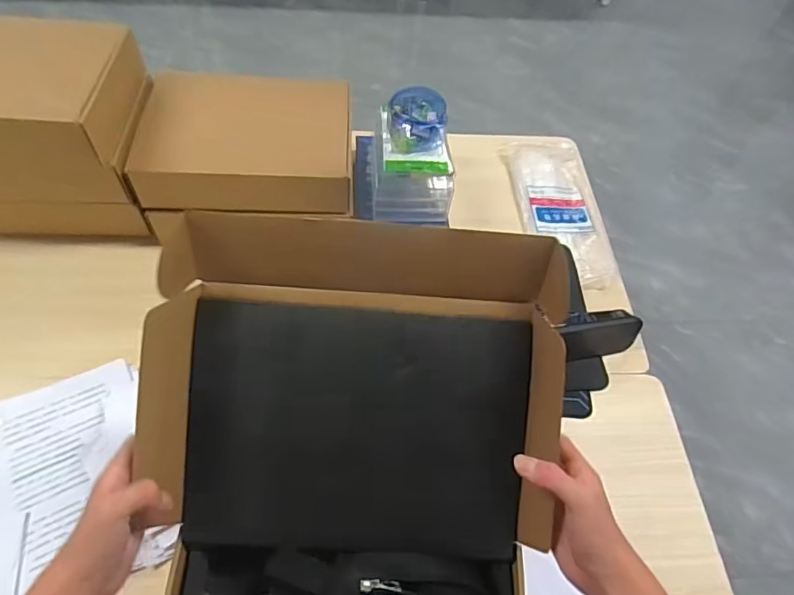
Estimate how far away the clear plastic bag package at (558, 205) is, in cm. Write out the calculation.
Opposite edges: (535, 142), (585, 289)
True size ≈ 31.8 cm
Apparent size = √((585 − 535)² + (289 − 142)²) = 155 px
Focal length ≈ 520 px
Depth = focal length × true size ÷ apparent size = 520 × 31.8 ÷ 155 = 106.7 cm
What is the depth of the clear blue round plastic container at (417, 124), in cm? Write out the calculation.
Opposite edges: (417, 86), (417, 153)
True size ≈ 12.2 cm
Apparent size = 153 − 86 = 67 px
Depth = focal length × true size ÷ apparent size = 520 × 12.2 ÷ 67 = 94.7 cm
